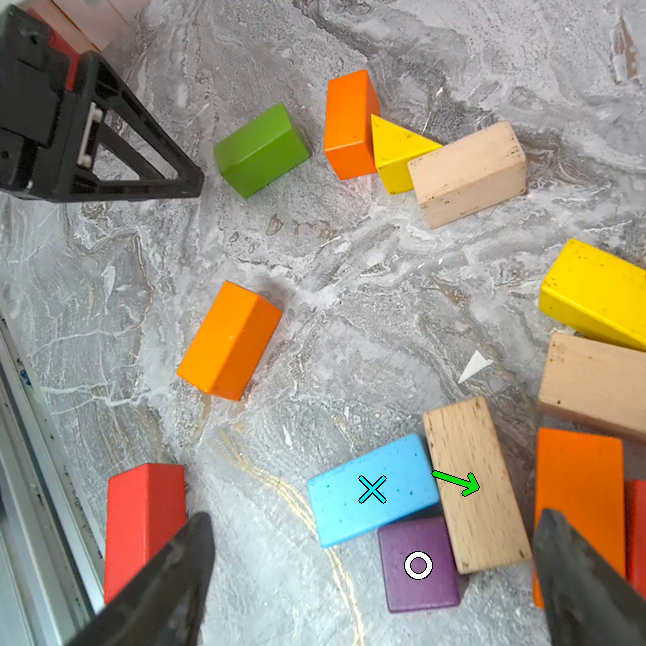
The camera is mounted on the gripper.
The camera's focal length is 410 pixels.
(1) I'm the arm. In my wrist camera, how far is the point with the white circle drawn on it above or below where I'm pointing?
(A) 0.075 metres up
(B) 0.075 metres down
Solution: B
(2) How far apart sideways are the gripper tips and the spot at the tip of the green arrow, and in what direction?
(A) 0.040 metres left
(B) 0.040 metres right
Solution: B
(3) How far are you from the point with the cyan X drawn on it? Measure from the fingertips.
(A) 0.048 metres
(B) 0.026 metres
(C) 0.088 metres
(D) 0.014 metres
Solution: C
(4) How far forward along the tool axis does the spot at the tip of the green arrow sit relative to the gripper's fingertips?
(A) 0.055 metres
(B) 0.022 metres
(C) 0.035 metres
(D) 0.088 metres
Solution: A
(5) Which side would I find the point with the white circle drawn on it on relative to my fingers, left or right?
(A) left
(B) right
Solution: B
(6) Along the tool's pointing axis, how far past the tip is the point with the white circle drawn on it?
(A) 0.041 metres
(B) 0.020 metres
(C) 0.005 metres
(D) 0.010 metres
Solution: A
